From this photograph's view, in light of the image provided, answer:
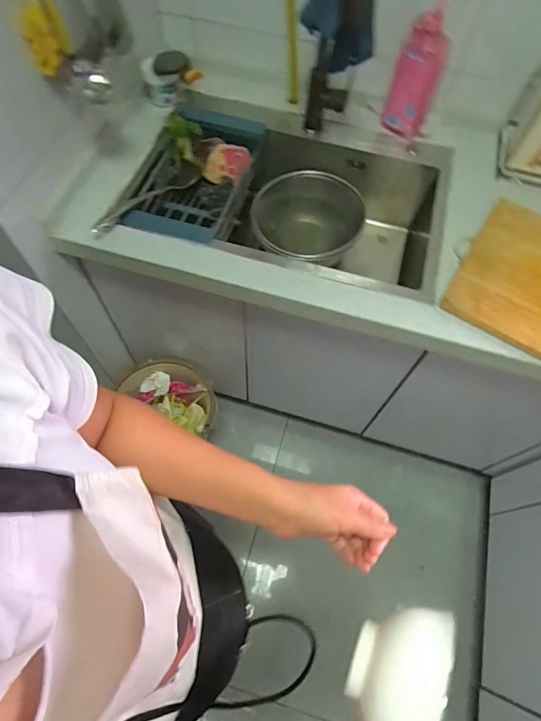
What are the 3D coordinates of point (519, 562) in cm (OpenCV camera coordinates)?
(65.2, 52.9, 109.8)

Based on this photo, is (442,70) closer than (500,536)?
Yes

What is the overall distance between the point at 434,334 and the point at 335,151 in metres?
0.527

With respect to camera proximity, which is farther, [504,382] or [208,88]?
[208,88]

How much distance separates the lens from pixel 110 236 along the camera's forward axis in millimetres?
784

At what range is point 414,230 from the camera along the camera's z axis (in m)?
1.084

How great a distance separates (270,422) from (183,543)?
1.029 meters

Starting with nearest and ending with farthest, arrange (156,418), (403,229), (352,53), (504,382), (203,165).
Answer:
(156,418) < (352,53) < (504,382) < (203,165) < (403,229)

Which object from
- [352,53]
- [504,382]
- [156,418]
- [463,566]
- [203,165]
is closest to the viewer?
[156,418]

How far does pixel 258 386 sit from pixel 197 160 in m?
0.615

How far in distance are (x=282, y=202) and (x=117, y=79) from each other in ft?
1.369

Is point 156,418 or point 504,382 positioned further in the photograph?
point 504,382

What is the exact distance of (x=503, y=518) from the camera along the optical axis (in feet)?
3.874

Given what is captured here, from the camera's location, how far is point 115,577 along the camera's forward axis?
249 mm

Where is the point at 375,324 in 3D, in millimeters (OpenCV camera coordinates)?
(189, -64, 756)

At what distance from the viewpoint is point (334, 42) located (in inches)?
27.90

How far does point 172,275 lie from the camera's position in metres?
0.790

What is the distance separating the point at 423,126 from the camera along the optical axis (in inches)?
37.39

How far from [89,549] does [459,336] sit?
0.682 meters

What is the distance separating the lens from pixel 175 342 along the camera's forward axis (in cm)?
125.8

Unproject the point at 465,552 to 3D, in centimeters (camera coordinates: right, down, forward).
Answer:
(57.8, 57.0, 124.8)

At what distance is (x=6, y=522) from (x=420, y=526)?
1.328 meters

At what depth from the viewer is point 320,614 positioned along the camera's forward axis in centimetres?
126.7
